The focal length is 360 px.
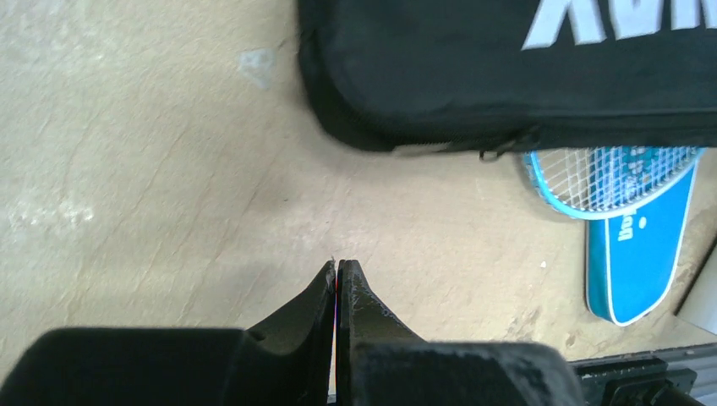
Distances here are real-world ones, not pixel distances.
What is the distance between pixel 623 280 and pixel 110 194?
37.6 centimetres

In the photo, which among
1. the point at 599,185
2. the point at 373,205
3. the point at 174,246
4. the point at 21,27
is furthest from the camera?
the point at 599,185

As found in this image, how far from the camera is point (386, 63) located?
143 millimetres

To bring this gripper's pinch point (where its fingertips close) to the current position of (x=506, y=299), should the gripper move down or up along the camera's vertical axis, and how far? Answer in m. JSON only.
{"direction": "down", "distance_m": 0.047}

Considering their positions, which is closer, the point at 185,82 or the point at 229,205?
the point at 185,82

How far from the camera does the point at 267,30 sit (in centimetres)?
15.5

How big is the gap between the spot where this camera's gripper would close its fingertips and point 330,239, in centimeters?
5.1

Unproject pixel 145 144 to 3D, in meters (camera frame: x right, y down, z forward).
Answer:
(-0.089, -0.025, 0.147)

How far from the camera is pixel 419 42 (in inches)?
5.75

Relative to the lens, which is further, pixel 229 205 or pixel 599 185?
pixel 599 185

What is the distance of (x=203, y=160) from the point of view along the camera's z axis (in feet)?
0.520

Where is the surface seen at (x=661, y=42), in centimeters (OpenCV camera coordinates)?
(14.4, -7.9, 17.4)

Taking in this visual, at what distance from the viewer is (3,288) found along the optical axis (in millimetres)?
140

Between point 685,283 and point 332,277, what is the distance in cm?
48.0

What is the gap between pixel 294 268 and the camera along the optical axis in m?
0.193

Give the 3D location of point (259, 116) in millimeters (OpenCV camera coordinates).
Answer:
(-47, -41, 163)

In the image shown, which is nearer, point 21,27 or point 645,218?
point 21,27

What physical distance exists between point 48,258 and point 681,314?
1.865ft

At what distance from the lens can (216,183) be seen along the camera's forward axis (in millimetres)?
163

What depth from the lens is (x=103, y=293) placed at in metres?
0.156

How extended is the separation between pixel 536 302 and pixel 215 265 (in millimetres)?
251

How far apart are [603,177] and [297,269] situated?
0.240m

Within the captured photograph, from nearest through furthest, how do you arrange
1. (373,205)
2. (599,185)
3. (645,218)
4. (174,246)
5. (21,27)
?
(21,27) → (174,246) → (373,205) → (599,185) → (645,218)

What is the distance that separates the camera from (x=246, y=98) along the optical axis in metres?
0.159

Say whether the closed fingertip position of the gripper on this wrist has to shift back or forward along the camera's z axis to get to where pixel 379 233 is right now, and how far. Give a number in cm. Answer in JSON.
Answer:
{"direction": "forward", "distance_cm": 6.2}

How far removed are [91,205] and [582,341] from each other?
40.2 cm

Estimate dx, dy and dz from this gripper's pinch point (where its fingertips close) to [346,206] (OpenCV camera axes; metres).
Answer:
(-0.002, -0.025, 0.048)
